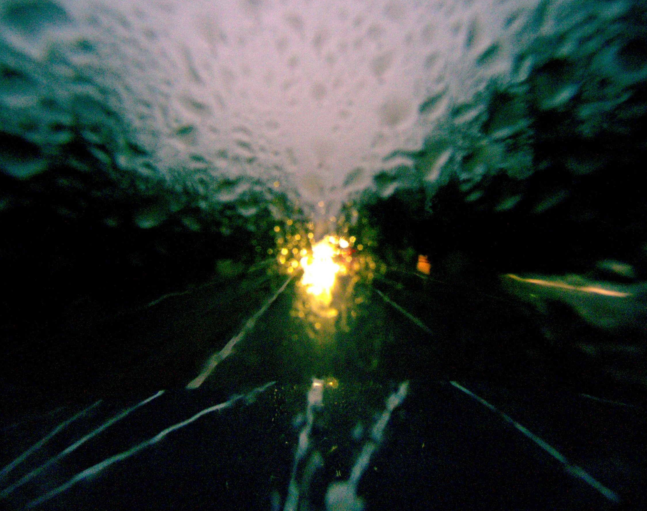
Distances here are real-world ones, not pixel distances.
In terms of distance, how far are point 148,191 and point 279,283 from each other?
895cm

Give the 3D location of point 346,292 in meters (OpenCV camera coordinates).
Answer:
(0.83, 1.33, 9.39)

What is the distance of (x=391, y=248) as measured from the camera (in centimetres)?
4183

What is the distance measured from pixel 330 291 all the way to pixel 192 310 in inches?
176

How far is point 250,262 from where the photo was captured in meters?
32.2

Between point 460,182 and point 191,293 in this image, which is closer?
point 191,293

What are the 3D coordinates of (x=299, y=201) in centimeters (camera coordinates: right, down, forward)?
(-605, -1374, 6588)

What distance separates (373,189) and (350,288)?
225 feet

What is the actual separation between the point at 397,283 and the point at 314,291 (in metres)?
3.74

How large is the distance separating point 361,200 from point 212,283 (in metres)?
65.8

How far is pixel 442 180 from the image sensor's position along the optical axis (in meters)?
44.6

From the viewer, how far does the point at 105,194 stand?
11.5 m

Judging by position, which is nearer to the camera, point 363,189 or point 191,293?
point 191,293

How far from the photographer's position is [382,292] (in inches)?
364

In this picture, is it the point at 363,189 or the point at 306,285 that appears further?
the point at 363,189

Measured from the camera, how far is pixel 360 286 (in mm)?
10506

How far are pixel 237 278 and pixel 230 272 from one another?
5.26m

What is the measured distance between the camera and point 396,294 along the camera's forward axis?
8.93 meters

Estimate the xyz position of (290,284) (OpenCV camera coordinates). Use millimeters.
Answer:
(-1541, 1319, 12104)

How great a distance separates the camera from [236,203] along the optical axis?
27271 mm

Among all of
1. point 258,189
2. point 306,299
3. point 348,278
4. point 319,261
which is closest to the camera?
point 306,299

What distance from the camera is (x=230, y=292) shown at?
10.6 m

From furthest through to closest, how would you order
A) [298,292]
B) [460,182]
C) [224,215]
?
[224,215] > [460,182] > [298,292]
